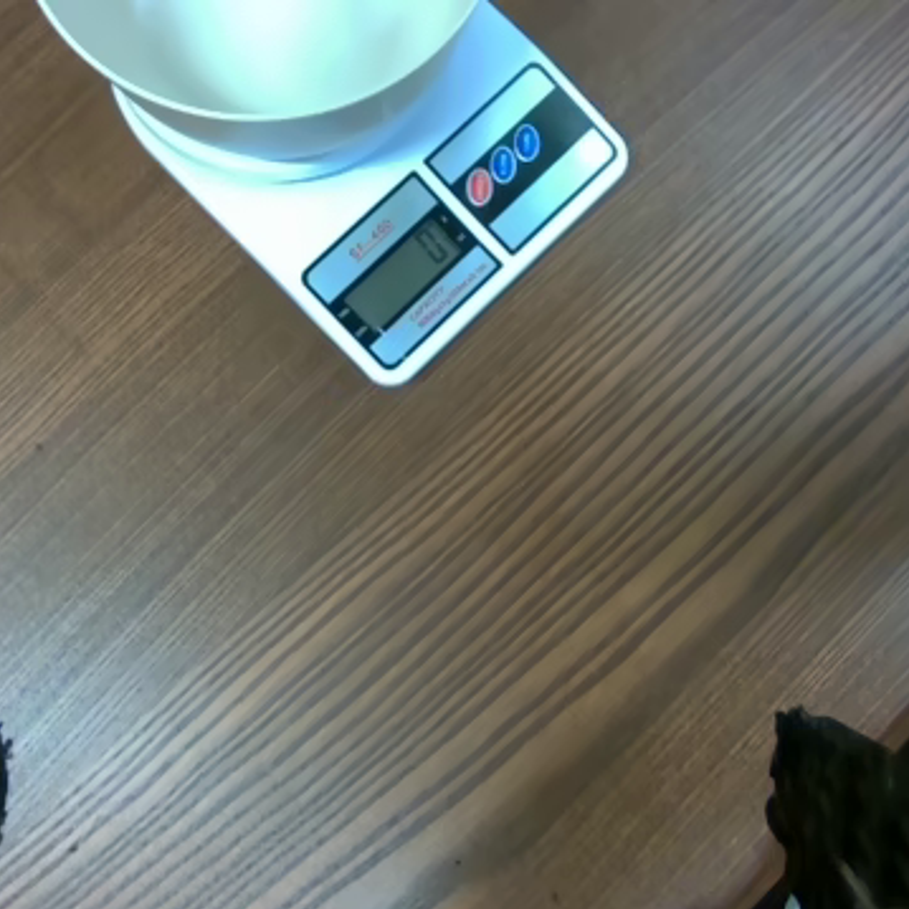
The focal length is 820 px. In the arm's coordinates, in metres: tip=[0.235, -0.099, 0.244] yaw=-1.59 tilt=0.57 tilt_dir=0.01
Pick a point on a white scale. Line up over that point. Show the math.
White scale: pixel (393, 231)
Spot straight below the gripper: (410, 603)
Offset right in the image ≈ -0.009 m
Offset up in the image ≈ 0.155 m
Image right, in the arm's axes = (cos(yaw), sin(yaw)) = (cos(-1.59), sin(-1.59)) = (-0.019, -1.000)
Image up, in the arm's axes = (-sin(yaw), cos(yaw)) = (1.000, -0.019)
Move = offset right × image right + offset up × image up = -0.009 × (-0.019, -1.000) + 0.155 × (1.000, -0.019) = (0.155, 0.006) m
New position = tip + move = (0.235, -0.099) + (0.155, 0.006) = (0.390, -0.093) m
Length of the move = √(0.155² + 0.006²) = 0.155 m
Already lined up (within 0.02 m)? 0.155 ≥ 0.02, so no
